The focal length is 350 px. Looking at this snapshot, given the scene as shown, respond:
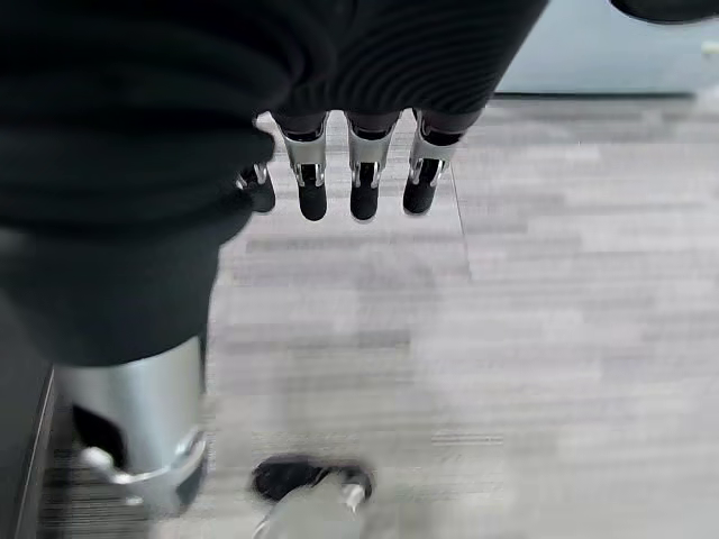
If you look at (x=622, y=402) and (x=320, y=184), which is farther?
(x=622, y=402)

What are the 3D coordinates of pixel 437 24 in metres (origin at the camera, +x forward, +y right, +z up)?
(0.062, 0.017, 0.046)

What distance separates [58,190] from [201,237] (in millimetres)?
16

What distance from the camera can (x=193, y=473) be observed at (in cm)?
6.8

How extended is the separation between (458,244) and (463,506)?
444 mm

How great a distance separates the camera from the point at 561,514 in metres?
0.54

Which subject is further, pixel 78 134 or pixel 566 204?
pixel 566 204

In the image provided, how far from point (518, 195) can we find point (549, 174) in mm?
89

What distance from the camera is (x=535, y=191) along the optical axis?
2.368 feet

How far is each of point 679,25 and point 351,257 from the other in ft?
2.71

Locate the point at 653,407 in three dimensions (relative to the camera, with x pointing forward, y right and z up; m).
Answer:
(0.584, 0.522, -0.202)

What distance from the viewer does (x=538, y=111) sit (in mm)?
788

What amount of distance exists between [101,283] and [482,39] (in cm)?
7.2

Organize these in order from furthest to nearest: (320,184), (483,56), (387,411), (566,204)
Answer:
(566,204)
(387,411)
(320,184)
(483,56)

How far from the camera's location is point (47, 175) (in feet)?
0.12

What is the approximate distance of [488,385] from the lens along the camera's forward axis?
597mm

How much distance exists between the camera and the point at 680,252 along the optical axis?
2.213 feet

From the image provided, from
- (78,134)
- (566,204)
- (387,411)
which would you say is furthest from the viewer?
(566,204)

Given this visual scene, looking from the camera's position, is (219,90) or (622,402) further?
(622,402)

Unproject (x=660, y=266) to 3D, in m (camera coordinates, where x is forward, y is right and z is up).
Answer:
(0.665, 0.605, 0.036)

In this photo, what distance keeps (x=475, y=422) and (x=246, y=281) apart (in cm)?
46.7

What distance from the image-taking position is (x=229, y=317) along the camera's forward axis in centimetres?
63.7

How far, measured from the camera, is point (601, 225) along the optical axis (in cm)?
69.5
